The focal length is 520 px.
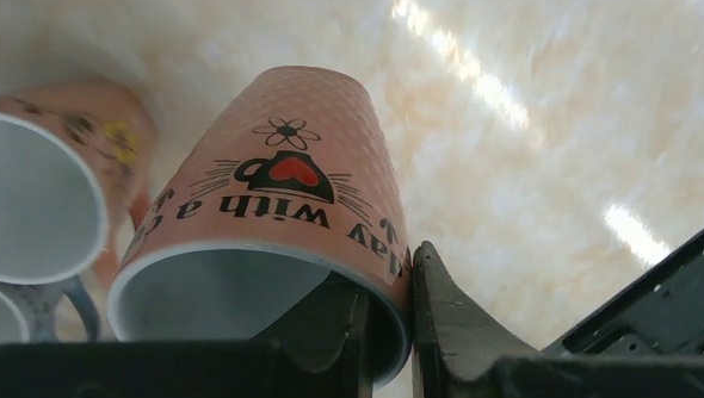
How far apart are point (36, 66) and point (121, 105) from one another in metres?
0.067

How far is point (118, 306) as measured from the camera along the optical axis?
0.104m

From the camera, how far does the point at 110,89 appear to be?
0.286 metres

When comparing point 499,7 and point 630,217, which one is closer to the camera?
point 499,7

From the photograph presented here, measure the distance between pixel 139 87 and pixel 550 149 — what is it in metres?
0.253

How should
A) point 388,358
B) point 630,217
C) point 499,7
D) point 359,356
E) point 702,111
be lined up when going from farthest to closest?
point 630,217
point 702,111
point 499,7
point 388,358
point 359,356

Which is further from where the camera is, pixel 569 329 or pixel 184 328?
pixel 569 329

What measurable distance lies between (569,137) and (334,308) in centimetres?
27.0

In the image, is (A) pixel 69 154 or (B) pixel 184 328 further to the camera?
(A) pixel 69 154

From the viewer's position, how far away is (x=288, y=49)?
0.296 metres

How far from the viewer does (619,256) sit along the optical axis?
1.163ft

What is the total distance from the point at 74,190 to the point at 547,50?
10.20 inches

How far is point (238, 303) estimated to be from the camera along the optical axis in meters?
0.143

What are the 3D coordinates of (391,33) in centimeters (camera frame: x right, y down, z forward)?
(2.3, -9.4, 29.1)

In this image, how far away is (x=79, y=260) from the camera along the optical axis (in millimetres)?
240

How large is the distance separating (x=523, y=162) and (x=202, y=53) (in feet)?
0.674

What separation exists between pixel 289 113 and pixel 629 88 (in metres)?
0.260

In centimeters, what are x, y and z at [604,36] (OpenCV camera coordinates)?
(14.8, -9.5, 28.8)

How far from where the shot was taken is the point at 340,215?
9.9 cm

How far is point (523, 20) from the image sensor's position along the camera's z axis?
0.286 metres

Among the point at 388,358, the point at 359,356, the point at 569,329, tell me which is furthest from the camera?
the point at 569,329

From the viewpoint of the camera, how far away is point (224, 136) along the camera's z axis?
0.117 meters

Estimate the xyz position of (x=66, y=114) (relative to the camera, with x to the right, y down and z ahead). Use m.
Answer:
(-0.122, -0.036, 0.228)
